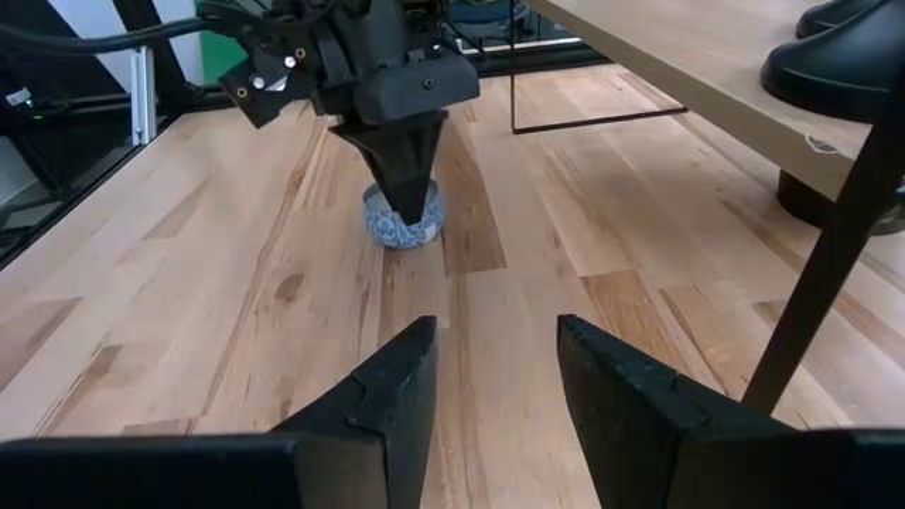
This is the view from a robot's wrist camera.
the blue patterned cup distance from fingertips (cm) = 23.5
